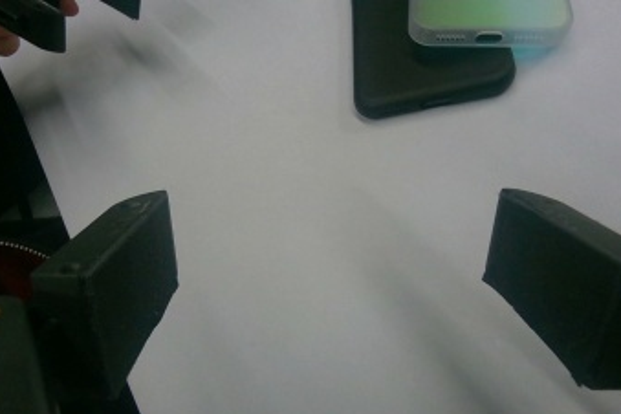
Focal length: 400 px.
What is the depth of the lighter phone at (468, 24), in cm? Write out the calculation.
True size ≈ 7.3 cm
Opposite edges: (409, 24), (570, 24)
Apparent size = 570 − 409 = 161 px
Depth = focal length × true size / apparent size = 400 × 7.3 / 161 = 18.1 cm
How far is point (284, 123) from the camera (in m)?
0.230
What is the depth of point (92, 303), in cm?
6.5
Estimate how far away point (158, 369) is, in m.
0.181
